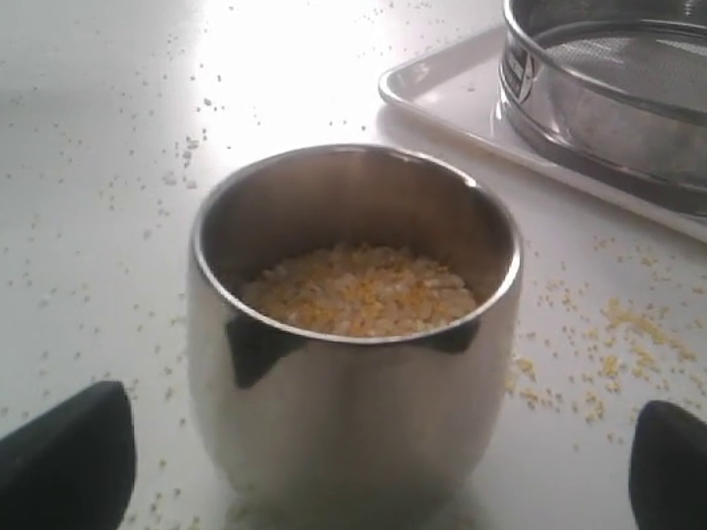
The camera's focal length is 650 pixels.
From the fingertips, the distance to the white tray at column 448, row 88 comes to 30 cm.
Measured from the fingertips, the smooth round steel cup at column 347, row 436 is 1 cm away.
